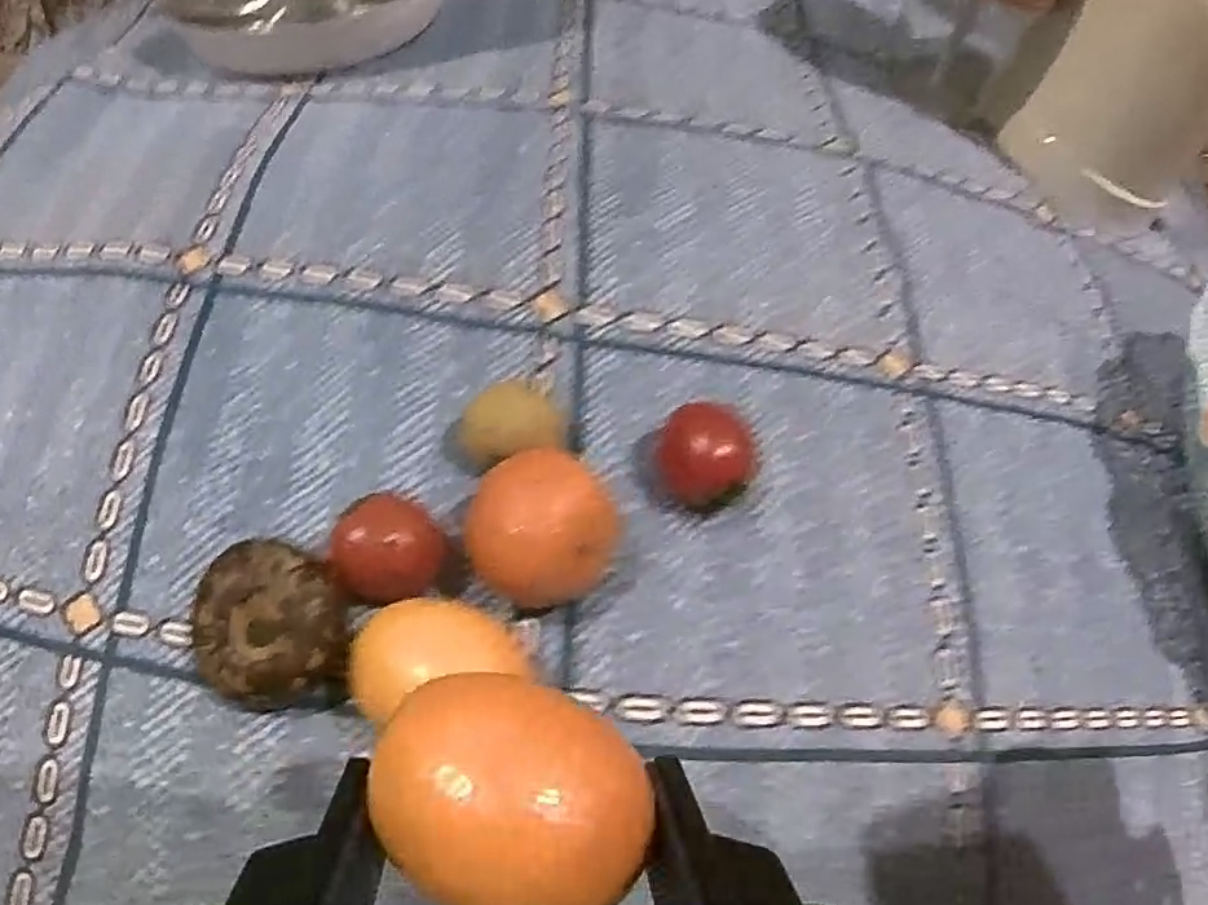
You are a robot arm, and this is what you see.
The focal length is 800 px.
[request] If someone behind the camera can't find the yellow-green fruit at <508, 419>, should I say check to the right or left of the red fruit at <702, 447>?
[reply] left
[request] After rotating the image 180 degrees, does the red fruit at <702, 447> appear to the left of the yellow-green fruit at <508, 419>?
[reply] yes
